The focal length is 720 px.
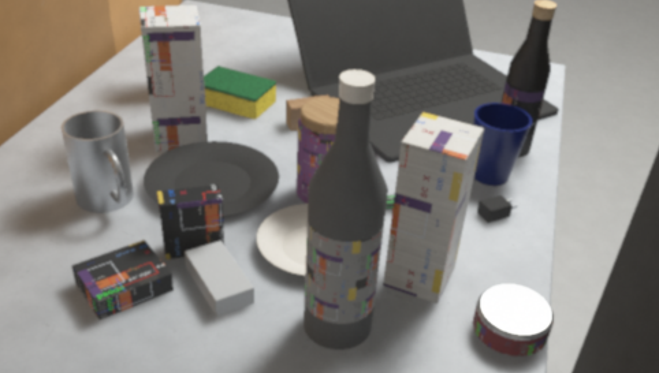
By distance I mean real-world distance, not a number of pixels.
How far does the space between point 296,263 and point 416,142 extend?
231 millimetres

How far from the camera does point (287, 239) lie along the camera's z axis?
0.91 meters

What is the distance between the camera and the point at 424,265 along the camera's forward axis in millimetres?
806

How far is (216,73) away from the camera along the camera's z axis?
119.3 cm

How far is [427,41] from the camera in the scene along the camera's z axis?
4.354 feet

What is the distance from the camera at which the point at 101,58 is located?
4.254 ft

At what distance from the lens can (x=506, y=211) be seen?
0.96 meters

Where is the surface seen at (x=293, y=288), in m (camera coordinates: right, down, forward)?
(-0.042, 0.120, 0.839)

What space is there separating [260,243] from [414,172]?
0.23 metres

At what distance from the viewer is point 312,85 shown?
1.22m

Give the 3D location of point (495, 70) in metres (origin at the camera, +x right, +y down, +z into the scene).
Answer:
(0.305, -0.212, 1.321)

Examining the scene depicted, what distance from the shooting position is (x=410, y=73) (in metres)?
1.29

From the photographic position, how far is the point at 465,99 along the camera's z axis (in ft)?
4.01

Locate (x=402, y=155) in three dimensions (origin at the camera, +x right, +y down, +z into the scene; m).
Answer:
(0.076, -0.032, 0.743)
